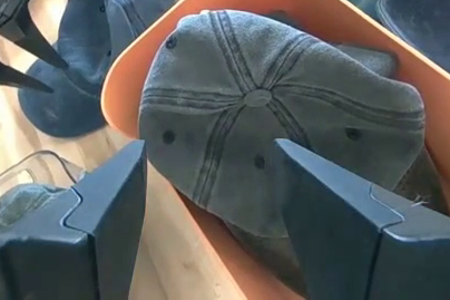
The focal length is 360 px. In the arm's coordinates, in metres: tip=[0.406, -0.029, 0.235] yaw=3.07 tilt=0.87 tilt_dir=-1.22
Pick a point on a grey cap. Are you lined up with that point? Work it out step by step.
Grey cap: at (274, 110)
Where the gripper would land if it went straight down: (316, 223)
Gap right in the image ≈ 0.001 m
Gap up in the image ≈ 0.052 m
Image right, in the arm's axes = (cos(yaw), sin(yaw)) = (cos(3.07), sin(3.07)) = (-0.997, 0.072)
Image up, in the arm's axes = (-sin(yaw), cos(yaw)) = (-0.072, -0.997)
Move = gap right × image right + gap up × image up = 0.001 × (-0.997, 0.072) + 0.052 × (-0.072, -0.997) = (-0.005, -0.052) m
Target = tip + move = (0.406, -0.029) + (-0.005, -0.052) = (0.401, -0.081) m
Distance to move = √((-0.005)² + (-0.052)²) = 0.052 m
Lined up (within 0.02 m)? 0.052 ≥ 0.02, so no
